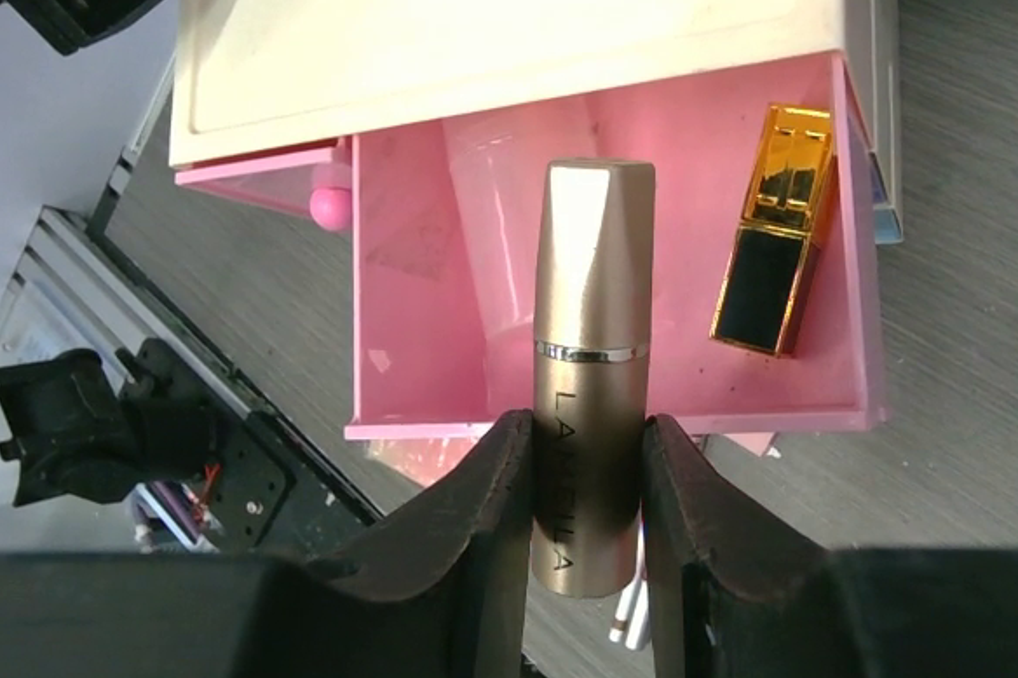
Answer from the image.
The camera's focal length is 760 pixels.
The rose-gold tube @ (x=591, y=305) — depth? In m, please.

0.124 m from the camera.

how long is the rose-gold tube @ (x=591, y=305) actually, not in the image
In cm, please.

About 7.7 cm, I think.

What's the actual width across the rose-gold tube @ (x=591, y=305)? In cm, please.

Probably around 1.9 cm.

